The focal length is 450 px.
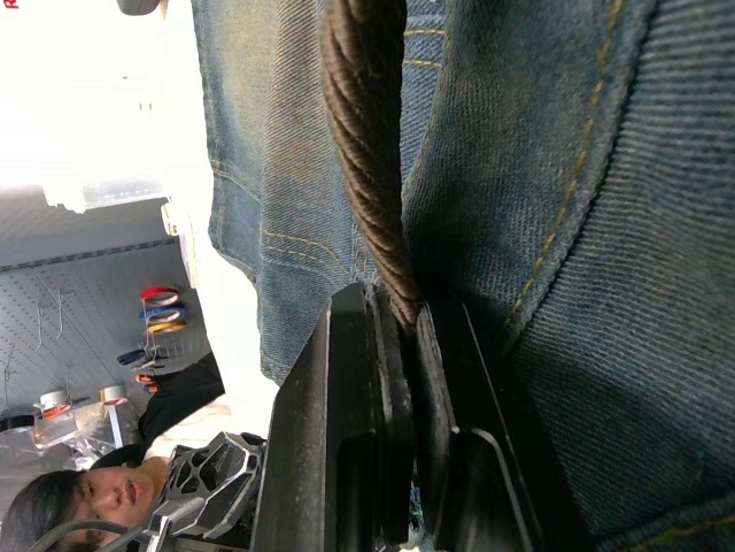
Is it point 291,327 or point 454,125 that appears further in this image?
point 291,327

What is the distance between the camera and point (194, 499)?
0.655 feet

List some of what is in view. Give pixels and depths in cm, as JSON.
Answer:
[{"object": "braided belt", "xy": [364, 173], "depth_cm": 7.0}]

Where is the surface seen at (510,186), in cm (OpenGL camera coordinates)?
(2.6, 1.5, -8.0)

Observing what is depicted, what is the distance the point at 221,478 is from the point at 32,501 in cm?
91.3

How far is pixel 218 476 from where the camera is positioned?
0.209m

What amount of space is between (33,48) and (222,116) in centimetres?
50.9

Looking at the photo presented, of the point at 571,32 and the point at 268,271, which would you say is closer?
the point at 571,32

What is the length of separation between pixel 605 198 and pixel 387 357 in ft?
0.134

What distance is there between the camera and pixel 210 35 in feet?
0.842

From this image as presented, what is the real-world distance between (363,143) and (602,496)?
7.3 centimetres

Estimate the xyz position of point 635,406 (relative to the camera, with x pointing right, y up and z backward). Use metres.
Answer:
(0.043, -0.022, -0.071)

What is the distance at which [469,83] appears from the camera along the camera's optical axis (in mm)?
81

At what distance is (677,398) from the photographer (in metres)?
0.065

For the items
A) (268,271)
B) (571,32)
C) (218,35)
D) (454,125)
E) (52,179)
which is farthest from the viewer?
(52,179)

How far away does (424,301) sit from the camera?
0.264 ft

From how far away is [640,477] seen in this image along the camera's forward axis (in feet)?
0.234

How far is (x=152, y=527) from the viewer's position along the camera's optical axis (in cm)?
19.7
